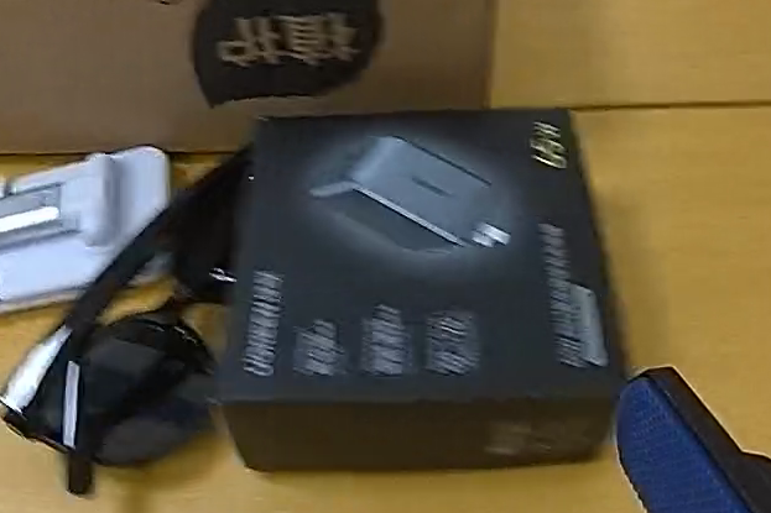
The black charger box @ (420, 299) lies, in relation to the cardboard box @ (35, 31), on the right side of it in the image.
The answer for where the black charger box @ (420, 299) is vertically in the image relative to the cardboard box @ (35, 31) is down.
